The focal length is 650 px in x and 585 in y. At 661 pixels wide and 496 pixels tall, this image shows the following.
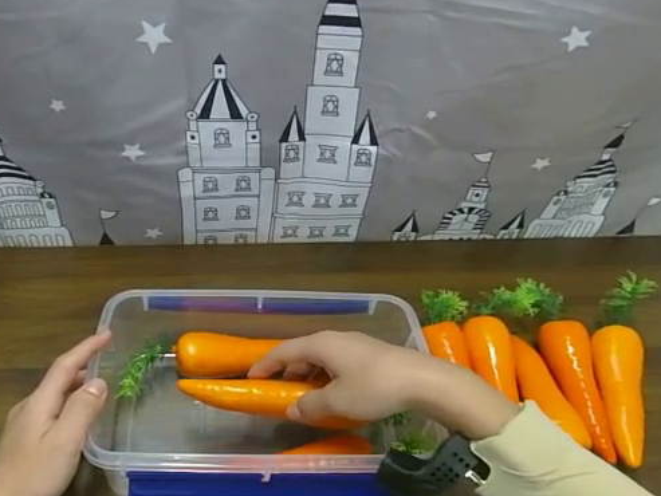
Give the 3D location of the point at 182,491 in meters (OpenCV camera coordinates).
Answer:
(-0.101, 0.185, 0.420)

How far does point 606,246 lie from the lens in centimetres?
79.7

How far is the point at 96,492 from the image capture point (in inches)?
18.03

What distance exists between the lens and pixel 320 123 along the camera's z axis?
1.998 ft

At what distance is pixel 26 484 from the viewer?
37.1 cm

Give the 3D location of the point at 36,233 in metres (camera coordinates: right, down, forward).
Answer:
(-0.303, -0.018, 0.641)

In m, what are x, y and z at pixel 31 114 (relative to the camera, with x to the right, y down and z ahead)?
(-0.257, -0.129, 0.544)

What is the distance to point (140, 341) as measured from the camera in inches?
20.59

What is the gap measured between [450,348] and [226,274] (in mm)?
235

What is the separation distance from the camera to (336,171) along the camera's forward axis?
0.647m

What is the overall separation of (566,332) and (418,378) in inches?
10.14

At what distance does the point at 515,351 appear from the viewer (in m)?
0.599

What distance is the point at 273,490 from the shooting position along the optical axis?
1.422 feet

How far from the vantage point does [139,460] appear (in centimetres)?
41.3

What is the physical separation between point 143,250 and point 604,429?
1.546 ft

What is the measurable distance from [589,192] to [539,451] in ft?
1.366

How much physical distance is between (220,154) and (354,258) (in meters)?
0.203
